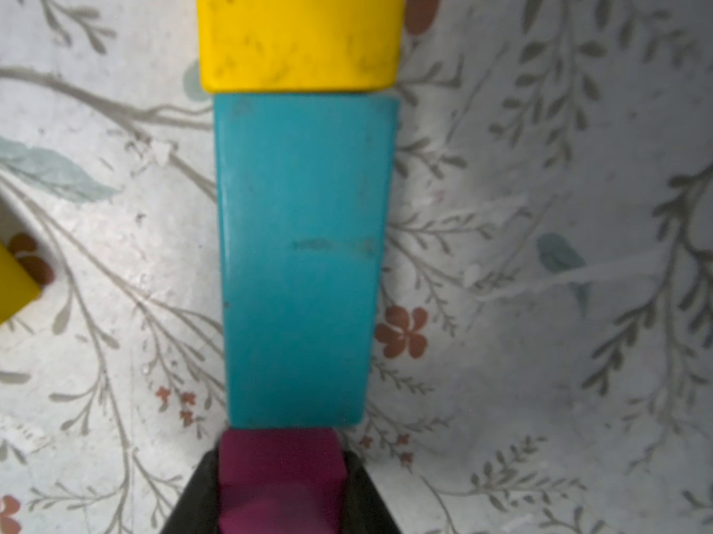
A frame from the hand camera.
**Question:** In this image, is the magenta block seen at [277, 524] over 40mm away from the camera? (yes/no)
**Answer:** Yes.

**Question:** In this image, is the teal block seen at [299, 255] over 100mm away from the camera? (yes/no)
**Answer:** No.

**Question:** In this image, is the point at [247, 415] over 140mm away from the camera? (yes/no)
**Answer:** No.

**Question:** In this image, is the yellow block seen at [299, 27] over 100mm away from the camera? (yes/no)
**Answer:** No.

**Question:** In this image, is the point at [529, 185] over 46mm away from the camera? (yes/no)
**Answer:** Yes.

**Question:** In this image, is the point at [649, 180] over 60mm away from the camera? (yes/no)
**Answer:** Yes.

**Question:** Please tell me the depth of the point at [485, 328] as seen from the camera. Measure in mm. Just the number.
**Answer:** 93

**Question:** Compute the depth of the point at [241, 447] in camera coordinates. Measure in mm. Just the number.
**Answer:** 83

